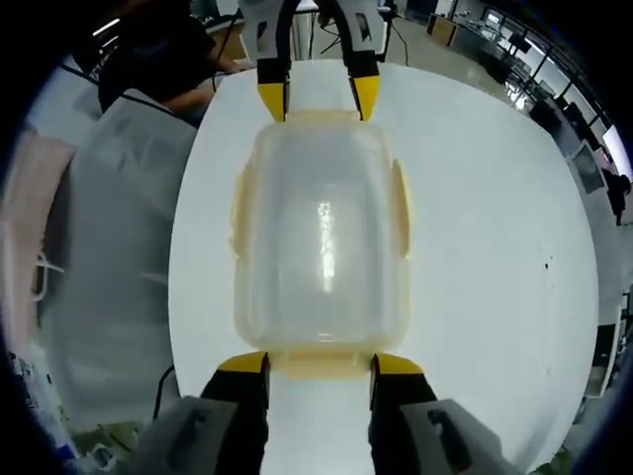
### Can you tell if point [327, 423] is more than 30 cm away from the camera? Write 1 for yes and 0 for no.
0

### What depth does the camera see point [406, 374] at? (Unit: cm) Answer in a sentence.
Looking through the camera, point [406, 374] is about 7.6 cm away.

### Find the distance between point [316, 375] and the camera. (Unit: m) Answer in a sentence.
Along the camera's viewing axis, point [316, 375] is 0.107 m out.

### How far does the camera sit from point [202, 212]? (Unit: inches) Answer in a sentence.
Point [202, 212] lies at roughly 8.9 in from the camera.

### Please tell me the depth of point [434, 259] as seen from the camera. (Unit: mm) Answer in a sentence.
Point [434, 259] appears at a camera distance of 206 mm.

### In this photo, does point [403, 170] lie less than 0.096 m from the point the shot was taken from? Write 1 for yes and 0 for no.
0

